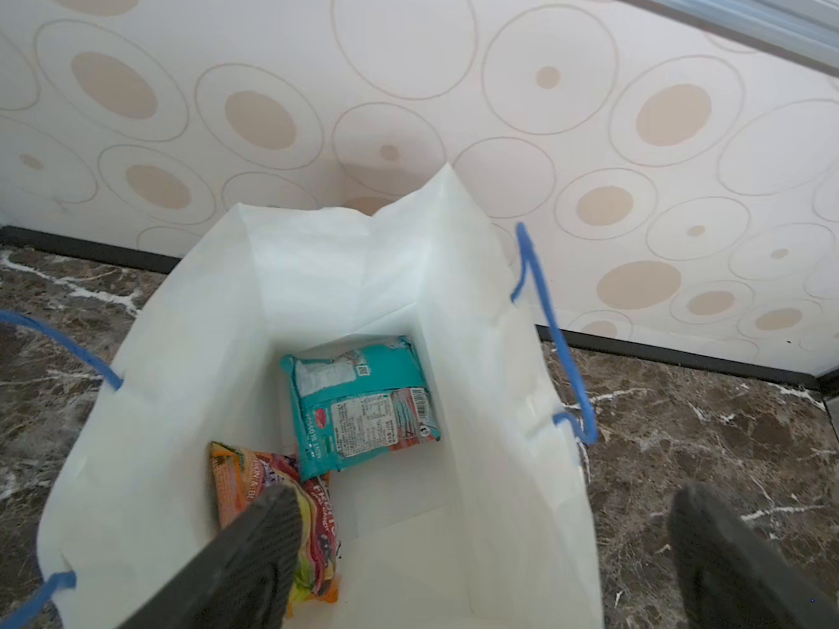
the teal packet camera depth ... 42 cm
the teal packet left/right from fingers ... 12 cm left
